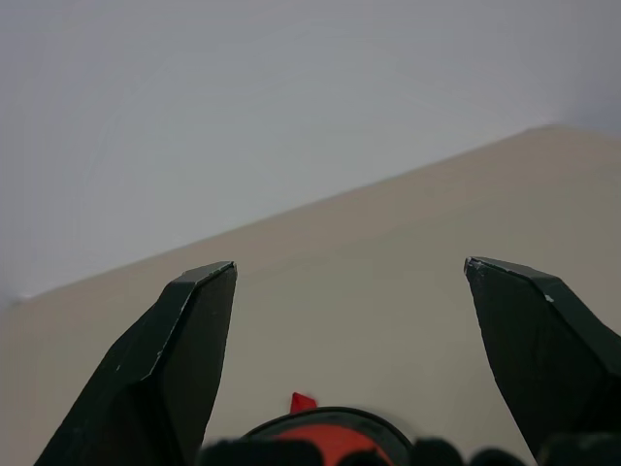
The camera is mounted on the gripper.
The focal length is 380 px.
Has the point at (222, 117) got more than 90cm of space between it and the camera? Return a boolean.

False

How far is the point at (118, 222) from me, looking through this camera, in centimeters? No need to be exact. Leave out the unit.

63

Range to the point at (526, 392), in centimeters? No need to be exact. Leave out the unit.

7

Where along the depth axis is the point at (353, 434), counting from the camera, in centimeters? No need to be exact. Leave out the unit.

22

